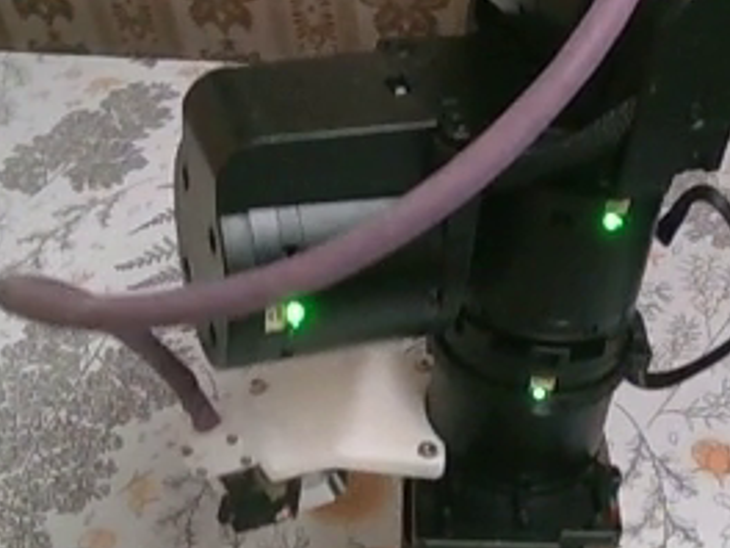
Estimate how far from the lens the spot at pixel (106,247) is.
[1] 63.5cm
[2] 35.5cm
[1] 63.5cm
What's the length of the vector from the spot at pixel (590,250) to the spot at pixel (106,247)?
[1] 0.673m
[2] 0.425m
[2] 0.425m
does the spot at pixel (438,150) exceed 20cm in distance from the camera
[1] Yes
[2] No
[1] Yes
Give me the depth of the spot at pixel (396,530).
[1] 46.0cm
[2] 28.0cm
[1] 46.0cm
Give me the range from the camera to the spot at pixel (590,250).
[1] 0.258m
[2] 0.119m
[1] 0.258m
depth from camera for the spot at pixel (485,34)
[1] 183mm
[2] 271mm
[2] 271mm
